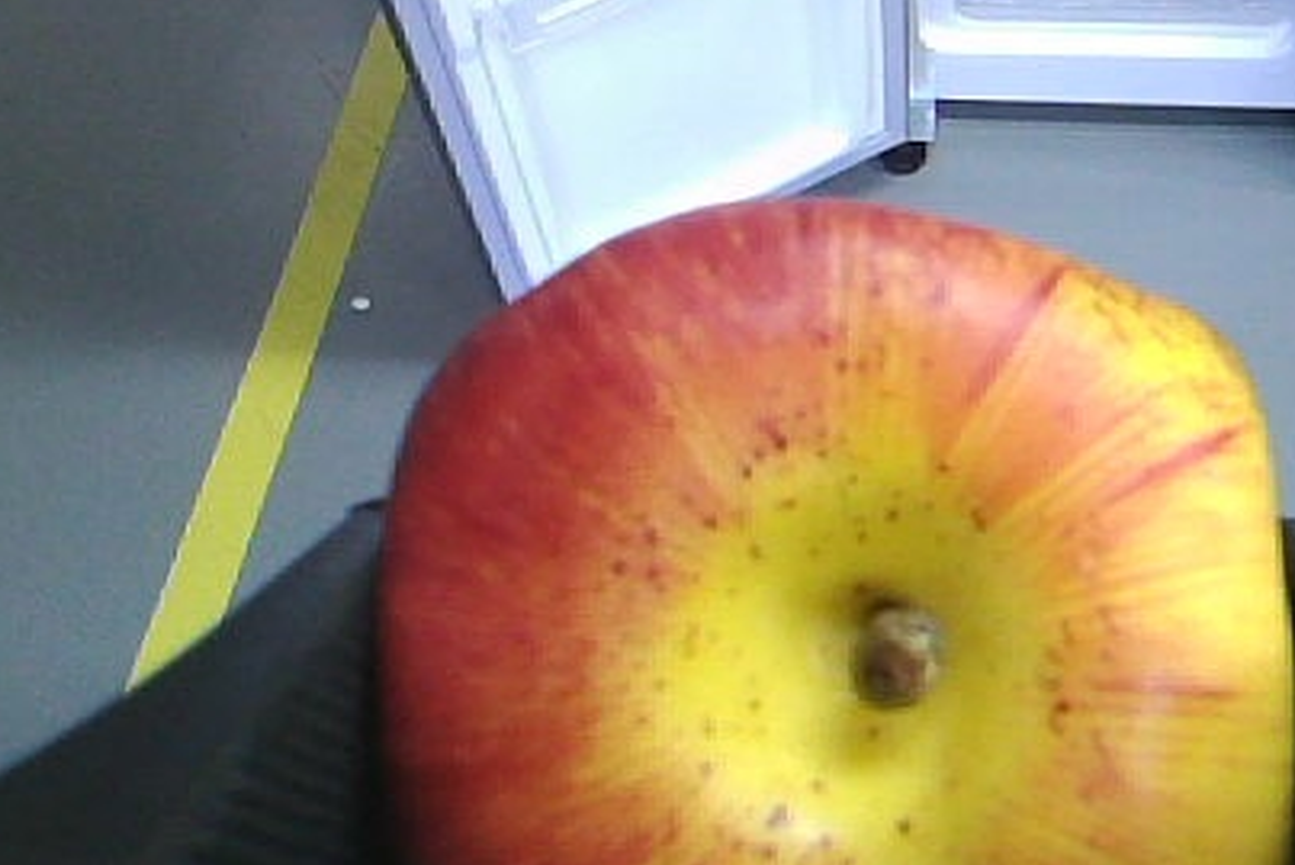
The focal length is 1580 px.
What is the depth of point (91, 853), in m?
0.073
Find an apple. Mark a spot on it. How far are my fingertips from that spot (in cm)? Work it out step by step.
Where the fingertips would meet: at (854, 627), depth ≈ 12.0 cm
Apple: at (840, 651), depth ≈ 10.3 cm
Ahead = object depth - fingertip depth = 10.3 - 12.0 = -1.7 cm
Right of the fingertips ≈ -0.1 cm
Down from the fingertips ≈ -0.3 cm
Straight-line distance = √(ahead² + right² + down²) = √((-1.7)² + (-0.1)² + (-0.3)²) = 1.7 cm
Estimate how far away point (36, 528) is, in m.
1.266
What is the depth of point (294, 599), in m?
0.102
